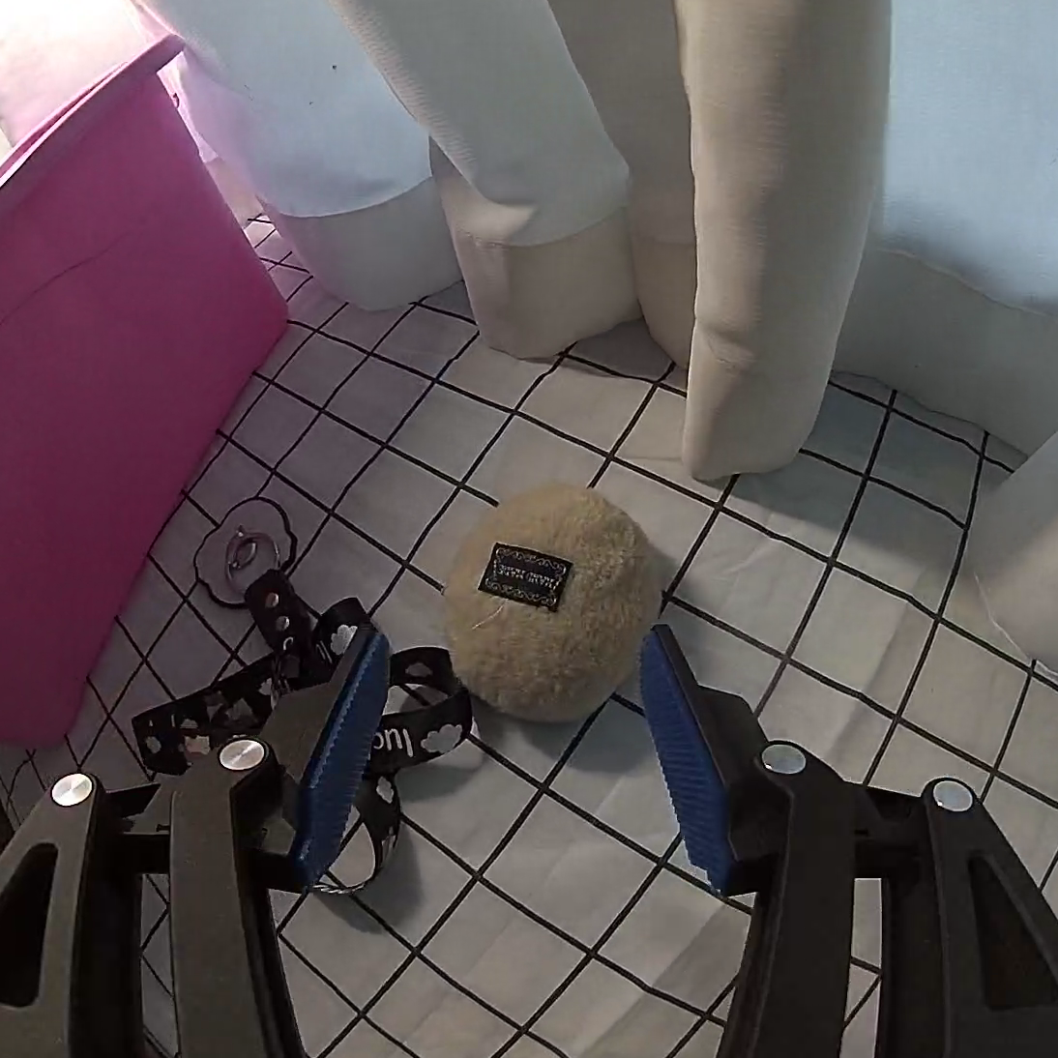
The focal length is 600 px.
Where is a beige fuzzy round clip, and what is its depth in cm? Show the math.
Pixel: (556, 545)
Opposite edges: (508, 713), (592, 490)
Span in the image = sqrt((592 - 508)^2 + (713 - 490)^2) = 238 px
True span ≈ 7.4 cm
Depth = focal length * true span / span in the image = 600 * 7.4 / 238 = 18.7 cm
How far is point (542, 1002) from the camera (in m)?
0.147
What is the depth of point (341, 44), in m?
0.175
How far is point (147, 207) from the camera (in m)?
0.204
